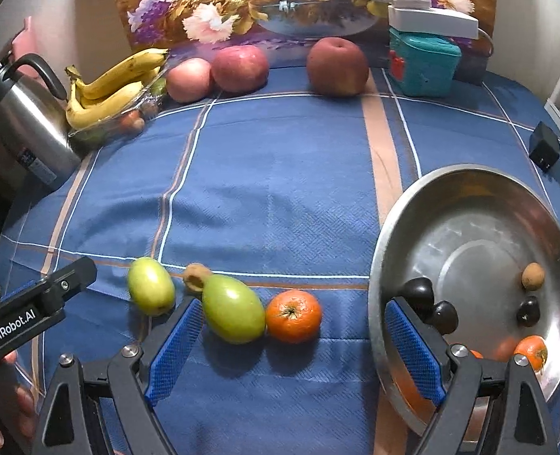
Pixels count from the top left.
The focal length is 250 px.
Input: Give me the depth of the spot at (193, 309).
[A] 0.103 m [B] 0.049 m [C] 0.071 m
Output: [A] 0.103 m
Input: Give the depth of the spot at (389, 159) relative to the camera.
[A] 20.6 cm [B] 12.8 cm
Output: [A] 20.6 cm
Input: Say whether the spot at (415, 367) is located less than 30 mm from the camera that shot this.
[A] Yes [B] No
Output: [B] No
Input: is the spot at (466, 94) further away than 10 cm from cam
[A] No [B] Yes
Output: [B] Yes
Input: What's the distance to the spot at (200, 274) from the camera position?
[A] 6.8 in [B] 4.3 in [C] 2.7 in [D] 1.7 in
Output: [A] 6.8 in
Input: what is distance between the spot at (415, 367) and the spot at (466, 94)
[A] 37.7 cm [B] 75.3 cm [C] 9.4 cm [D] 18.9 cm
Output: [A] 37.7 cm
